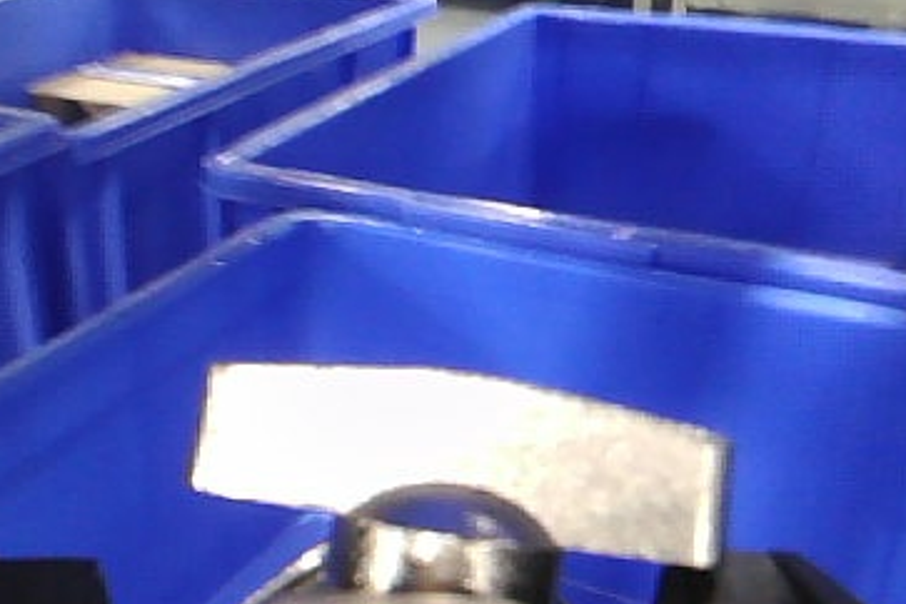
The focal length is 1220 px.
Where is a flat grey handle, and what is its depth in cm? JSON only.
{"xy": [467, 460], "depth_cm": 10.2}
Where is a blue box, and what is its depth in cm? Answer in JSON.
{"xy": [877, 497], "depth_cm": 49.1}
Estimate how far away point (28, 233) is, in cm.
63.0
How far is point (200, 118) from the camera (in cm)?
73.8
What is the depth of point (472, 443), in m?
0.10
